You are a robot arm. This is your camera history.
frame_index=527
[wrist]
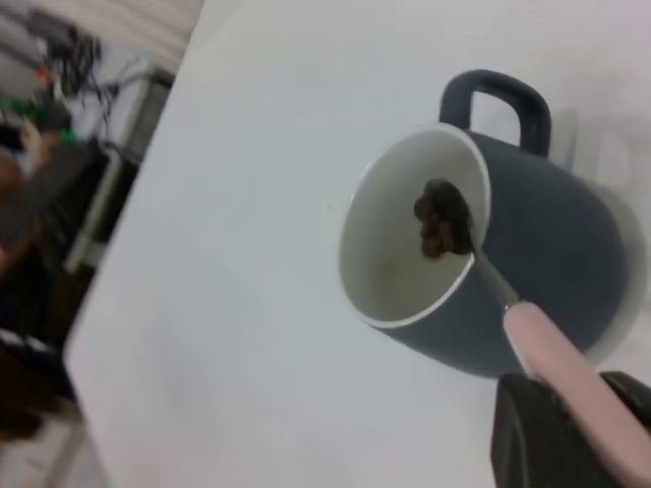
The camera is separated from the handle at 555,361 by 11.6 cm.
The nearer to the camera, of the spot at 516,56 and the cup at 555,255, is the cup at 555,255.
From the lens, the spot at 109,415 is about 62.6 cm away.
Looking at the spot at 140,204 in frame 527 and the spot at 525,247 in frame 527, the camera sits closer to the spot at 525,247 in frame 527.
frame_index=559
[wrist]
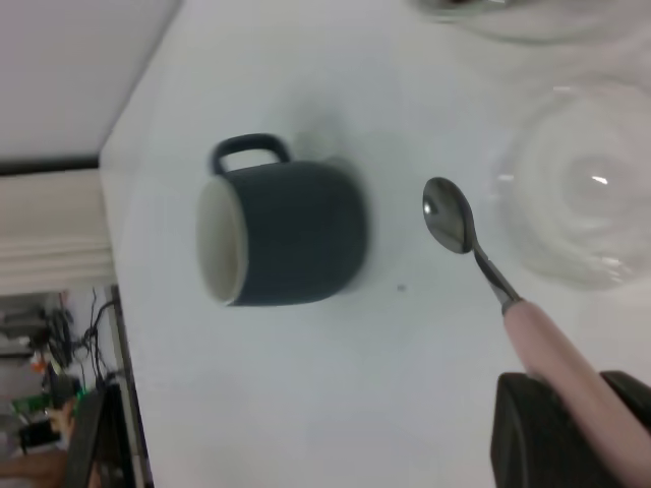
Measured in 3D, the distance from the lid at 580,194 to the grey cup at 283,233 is 15.8 cm.
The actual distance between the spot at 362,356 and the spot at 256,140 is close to 16.4 cm.
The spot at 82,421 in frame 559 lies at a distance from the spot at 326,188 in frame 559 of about 129.4 cm.
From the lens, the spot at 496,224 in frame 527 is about 19.8 cm away.
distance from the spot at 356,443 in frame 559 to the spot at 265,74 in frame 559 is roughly 28.4 cm
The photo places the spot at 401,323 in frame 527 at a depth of 21.1 cm.
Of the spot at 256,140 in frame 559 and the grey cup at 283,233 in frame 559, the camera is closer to the grey cup at 283,233 in frame 559.
